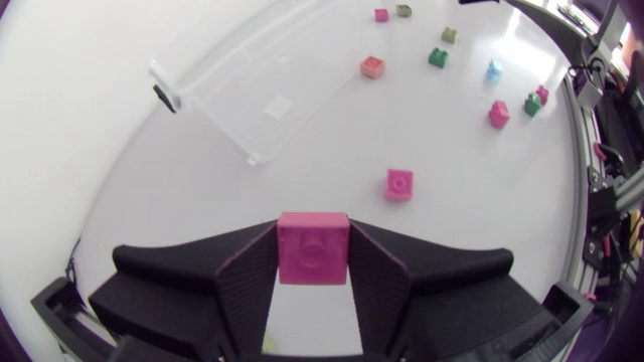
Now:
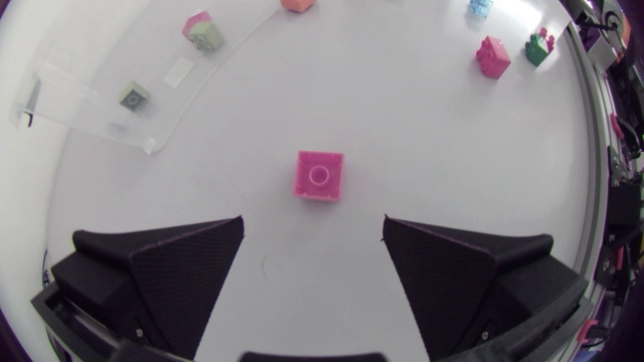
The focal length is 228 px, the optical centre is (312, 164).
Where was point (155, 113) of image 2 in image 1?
[259, 135]
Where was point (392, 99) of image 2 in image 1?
[436, 142]
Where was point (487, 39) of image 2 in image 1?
[495, 103]
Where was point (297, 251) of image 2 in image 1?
hidden
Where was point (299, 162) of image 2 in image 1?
[388, 175]
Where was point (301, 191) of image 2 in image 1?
[390, 192]
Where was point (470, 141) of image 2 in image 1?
[482, 168]
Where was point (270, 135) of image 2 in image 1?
[362, 160]
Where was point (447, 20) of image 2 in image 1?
[470, 87]
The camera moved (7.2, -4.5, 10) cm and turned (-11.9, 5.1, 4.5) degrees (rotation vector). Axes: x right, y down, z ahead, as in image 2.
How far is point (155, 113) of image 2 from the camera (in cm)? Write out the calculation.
In image 1: (259, 135)
Lens distortion: too large to triangulate
Depth ~ 22.7 cm
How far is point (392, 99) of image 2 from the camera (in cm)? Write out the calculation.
In image 1: (436, 142)
Lens distortion: too large to triangulate
Depth ~ 18.0 cm
